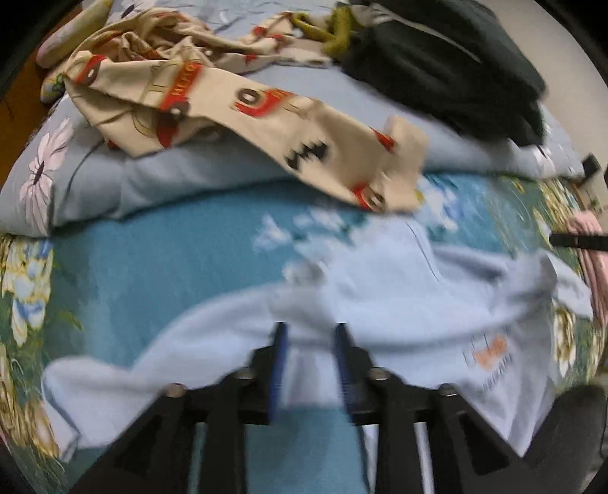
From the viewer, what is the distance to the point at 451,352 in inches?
7.03

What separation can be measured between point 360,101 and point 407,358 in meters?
0.296

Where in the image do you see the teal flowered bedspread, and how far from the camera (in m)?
(171, 243), 0.193 m

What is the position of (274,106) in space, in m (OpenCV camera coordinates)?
(-0.026, -0.129, 0.161)

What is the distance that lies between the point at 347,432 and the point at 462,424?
14.0cm

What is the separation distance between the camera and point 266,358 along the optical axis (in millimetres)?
88

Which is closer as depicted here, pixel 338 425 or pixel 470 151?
pixel 338 425

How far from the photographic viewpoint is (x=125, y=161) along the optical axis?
0.501 ft

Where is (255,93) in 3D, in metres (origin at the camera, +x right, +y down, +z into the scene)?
(-0.042, -0.142, 0.156)

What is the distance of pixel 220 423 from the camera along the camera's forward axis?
51 millimetres

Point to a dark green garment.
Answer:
(448, 65)

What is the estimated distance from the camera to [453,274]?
0.672ft

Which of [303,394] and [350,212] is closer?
[303,394]

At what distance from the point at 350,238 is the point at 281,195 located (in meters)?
0.078

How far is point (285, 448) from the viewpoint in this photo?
14.7 cm

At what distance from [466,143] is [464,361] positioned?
273mm

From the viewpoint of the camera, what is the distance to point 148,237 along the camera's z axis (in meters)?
0.191

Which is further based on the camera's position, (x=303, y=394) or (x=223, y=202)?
(x=223, y=202)

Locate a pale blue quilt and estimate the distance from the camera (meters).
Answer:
[182,175], 0.166 meters

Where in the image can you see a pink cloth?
(594, 271)

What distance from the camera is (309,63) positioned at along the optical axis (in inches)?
9.88

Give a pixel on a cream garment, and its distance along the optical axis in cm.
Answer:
(236,99), 15.1 cm

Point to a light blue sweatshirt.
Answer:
(399, 300)
